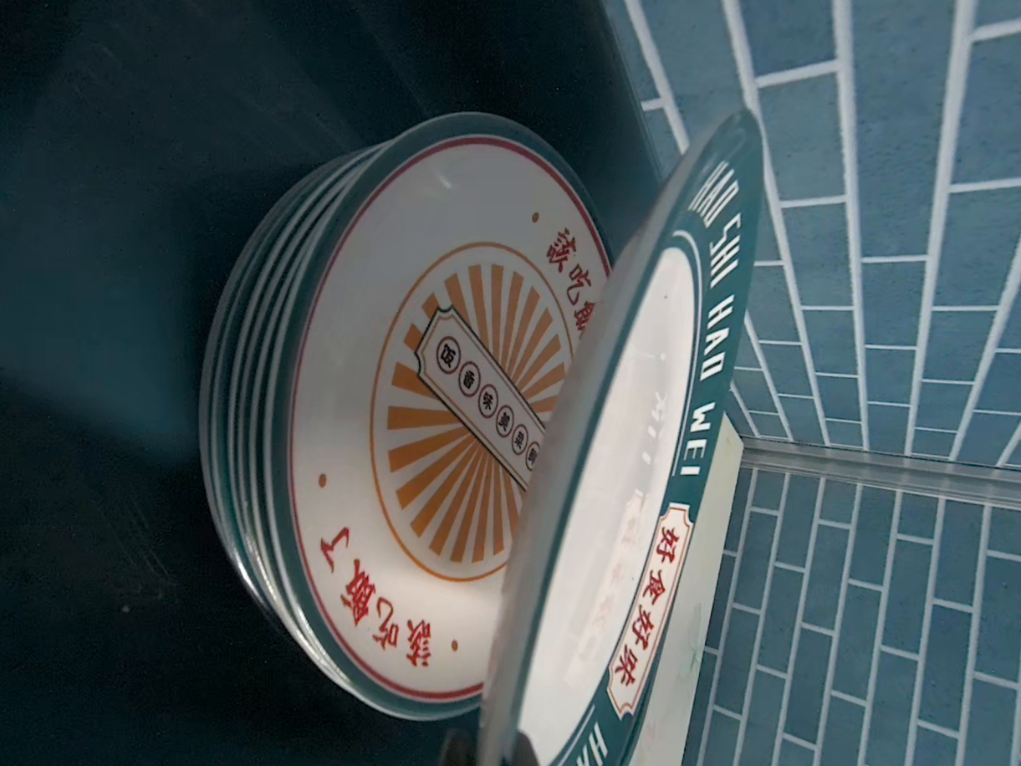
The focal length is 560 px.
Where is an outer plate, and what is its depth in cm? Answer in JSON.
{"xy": [497, 286], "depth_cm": 19.2}
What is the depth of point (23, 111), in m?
0.128
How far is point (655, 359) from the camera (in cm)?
16.8
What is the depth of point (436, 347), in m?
0.177
